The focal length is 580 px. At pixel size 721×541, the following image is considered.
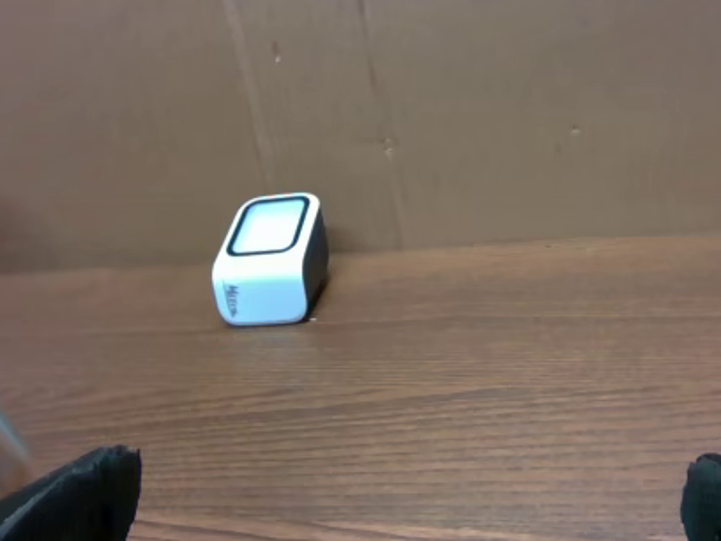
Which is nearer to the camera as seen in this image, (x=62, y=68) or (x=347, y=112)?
(x=347, y=112)

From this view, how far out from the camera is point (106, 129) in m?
0.696

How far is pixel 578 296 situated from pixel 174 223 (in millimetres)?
491

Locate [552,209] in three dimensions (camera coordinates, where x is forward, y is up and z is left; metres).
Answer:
(0.585, 0.064, -0.201)

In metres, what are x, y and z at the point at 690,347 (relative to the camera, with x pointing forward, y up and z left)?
(0.394, -0.056, -0.239)

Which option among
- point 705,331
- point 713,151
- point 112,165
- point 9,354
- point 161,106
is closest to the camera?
point 705,331

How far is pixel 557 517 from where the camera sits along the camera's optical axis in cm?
29.2

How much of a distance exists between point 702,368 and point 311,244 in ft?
1.131

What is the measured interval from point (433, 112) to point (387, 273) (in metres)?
0.171

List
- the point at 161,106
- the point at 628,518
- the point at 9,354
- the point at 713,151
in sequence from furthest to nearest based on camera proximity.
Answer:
the point at 161,106, the point at 9,354, the point at 713,151, the point at 628,518

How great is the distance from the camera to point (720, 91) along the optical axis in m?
0.491

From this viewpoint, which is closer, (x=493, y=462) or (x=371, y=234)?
(x=493, y=462)

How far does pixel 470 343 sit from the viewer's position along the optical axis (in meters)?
0.455

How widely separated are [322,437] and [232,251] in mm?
227

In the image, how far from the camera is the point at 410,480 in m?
0.337

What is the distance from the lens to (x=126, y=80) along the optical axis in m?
0.658

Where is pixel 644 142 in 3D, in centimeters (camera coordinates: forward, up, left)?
(52.9, 12.4, -27.4)

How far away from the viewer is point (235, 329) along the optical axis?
1.806 feet

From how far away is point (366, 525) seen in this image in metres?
0.314

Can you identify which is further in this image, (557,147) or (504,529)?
(557,147)

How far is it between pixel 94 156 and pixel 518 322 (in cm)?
54.6

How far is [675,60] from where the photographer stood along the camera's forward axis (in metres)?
0.491

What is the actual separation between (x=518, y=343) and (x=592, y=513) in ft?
0.551
